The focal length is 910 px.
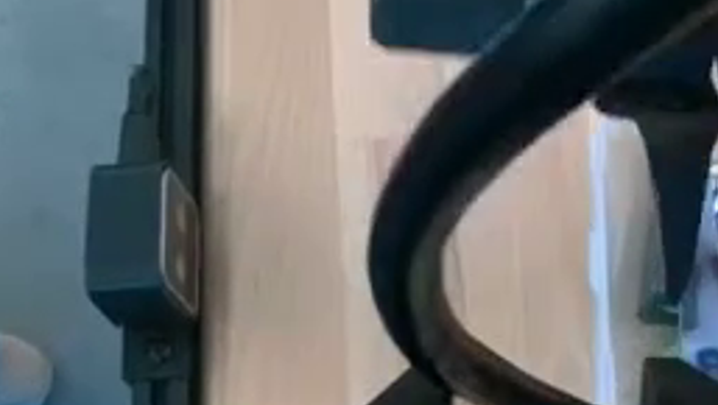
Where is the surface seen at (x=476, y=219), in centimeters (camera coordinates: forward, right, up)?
(36.7, 4.8, -0.7)

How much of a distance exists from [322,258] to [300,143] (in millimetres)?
51

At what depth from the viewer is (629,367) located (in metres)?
0.341

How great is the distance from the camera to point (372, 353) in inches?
13.66

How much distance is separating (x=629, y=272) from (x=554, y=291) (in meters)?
0.032

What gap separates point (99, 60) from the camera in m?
1.386

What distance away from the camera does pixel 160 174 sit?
0.313m

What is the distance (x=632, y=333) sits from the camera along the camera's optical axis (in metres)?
0.345

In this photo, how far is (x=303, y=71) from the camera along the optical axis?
1.293 feet

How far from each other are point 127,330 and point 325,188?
0.306 ft

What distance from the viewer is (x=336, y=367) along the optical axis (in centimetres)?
34.5

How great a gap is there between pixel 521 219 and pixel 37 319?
3.261ft

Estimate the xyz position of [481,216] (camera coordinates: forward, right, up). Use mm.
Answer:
(368, 51, -6)

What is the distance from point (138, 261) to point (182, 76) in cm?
11.5

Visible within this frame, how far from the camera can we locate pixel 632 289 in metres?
0.352

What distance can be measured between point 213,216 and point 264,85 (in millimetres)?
61

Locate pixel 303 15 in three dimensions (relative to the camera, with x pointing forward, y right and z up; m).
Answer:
(0.404, -0.023, 0.081)

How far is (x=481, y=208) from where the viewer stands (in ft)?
1.210
